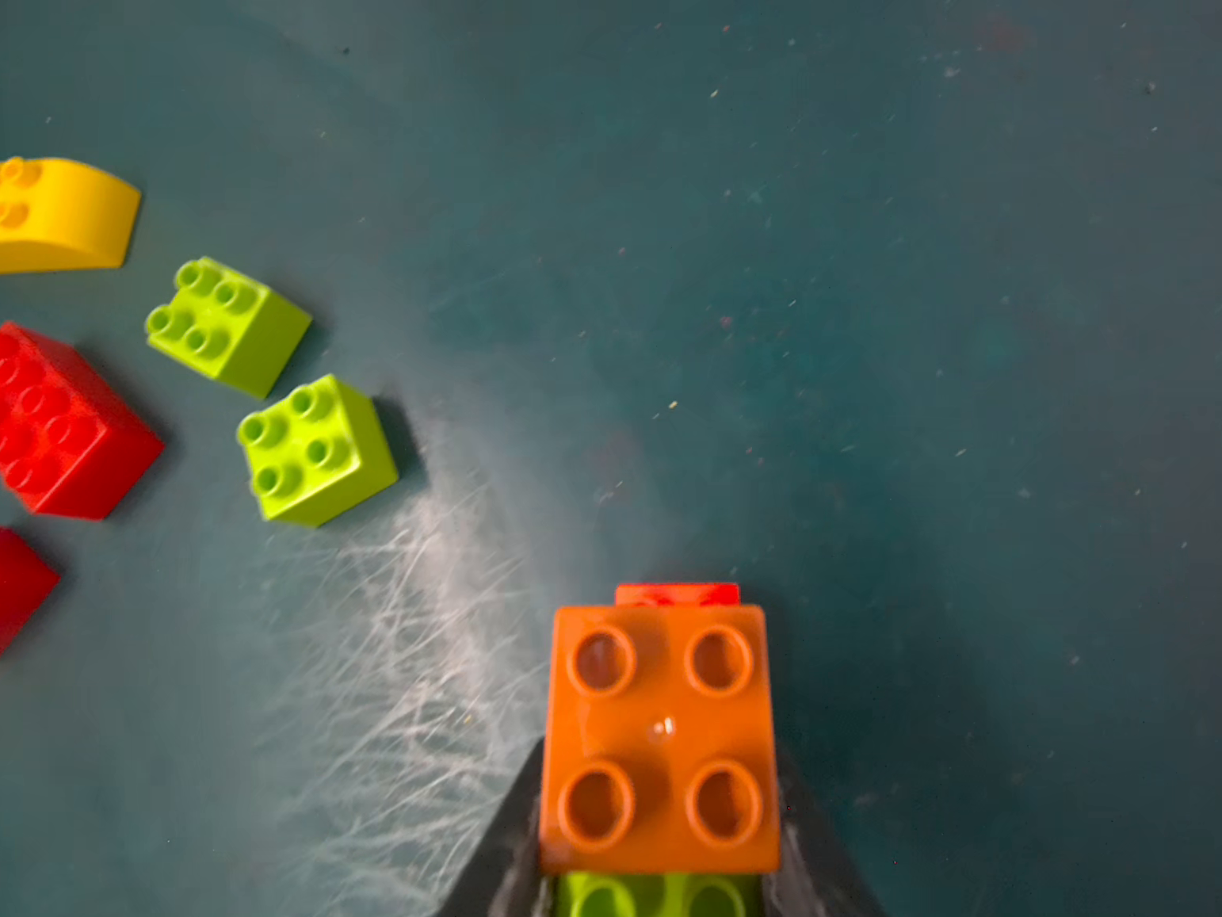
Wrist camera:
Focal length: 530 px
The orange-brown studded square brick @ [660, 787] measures 2.9 centimetres across.
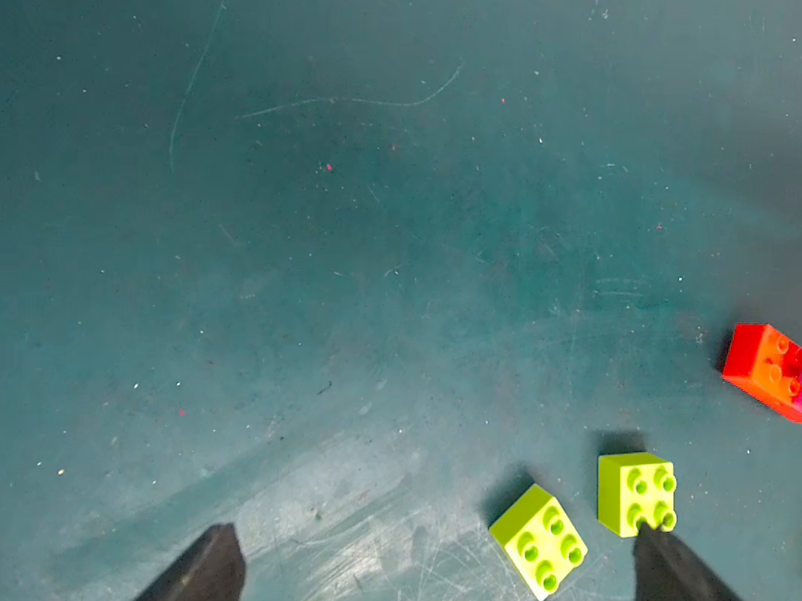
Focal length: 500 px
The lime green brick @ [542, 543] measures 3.2 centimetres across.
